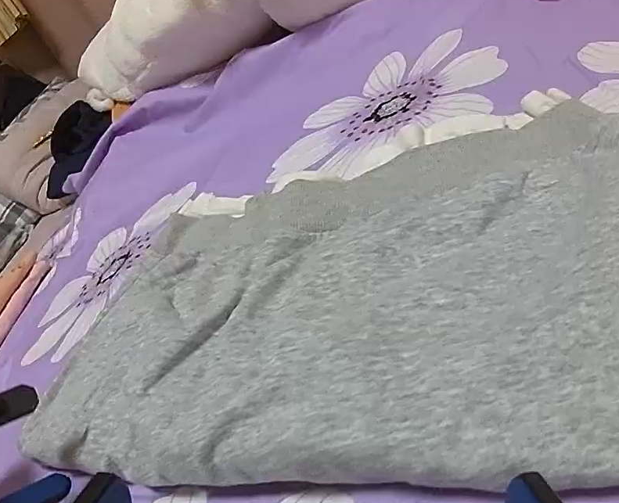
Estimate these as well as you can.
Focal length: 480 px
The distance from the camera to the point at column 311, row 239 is 283 mm.
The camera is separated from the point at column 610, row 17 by 372 mm.
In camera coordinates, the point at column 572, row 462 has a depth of 115 mm.
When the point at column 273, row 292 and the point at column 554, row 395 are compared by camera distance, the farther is the point at column 273, row 292.
